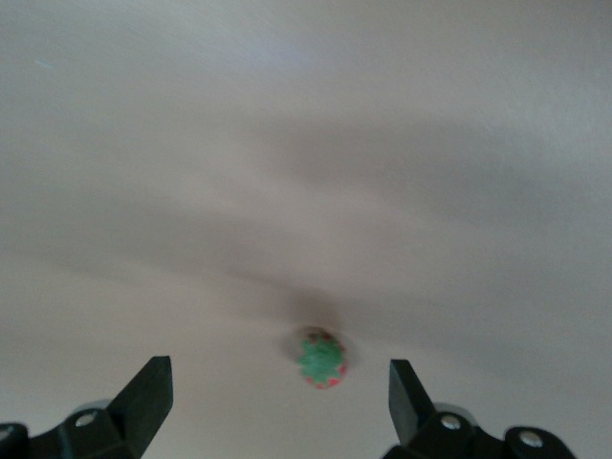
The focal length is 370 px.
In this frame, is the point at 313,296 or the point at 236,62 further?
the point at 313,296

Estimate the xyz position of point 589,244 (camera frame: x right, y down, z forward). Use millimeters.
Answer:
(165, 8, 214)

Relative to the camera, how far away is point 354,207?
21.1 cm

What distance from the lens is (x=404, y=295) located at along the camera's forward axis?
231mm

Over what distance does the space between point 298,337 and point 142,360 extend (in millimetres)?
113

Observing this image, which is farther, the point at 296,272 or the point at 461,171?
the point at 296,272

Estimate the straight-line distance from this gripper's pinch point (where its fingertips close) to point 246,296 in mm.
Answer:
80

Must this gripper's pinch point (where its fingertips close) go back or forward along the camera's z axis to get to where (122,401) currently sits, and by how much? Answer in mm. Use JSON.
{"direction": "back", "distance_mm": 48}

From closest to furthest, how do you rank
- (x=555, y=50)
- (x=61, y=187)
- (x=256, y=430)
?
1. (x=555, y=50)
2. (x=61, y=187)
3. (x=256, y=430)

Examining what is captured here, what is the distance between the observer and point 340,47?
181 mm

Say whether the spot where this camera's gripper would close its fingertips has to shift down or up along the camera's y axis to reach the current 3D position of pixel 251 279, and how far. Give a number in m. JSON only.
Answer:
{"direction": "up", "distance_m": 0.029}

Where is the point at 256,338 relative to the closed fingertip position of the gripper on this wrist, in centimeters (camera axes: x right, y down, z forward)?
(-2.4, 1.3, 8.4)

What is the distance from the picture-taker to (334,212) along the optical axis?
0.213 metres

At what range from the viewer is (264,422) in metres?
0.276

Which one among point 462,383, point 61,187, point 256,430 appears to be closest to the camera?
point 61,187

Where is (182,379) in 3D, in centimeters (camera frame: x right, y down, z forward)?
(-9.1, 10.6, 26.4)

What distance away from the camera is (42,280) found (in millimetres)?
238

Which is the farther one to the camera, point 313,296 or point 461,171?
point 313,296

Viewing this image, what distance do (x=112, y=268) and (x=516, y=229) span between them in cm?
24.6

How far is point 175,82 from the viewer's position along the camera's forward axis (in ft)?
0.624

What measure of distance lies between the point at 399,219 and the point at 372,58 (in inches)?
3.42

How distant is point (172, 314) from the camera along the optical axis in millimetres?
244

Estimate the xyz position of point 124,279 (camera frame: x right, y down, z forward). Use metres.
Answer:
(-0.117, 0.031, 0.235)

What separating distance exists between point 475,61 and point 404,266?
116 mm

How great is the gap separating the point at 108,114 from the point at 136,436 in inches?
6.30

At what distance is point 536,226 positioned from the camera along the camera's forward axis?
211mm

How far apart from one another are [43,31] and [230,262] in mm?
153
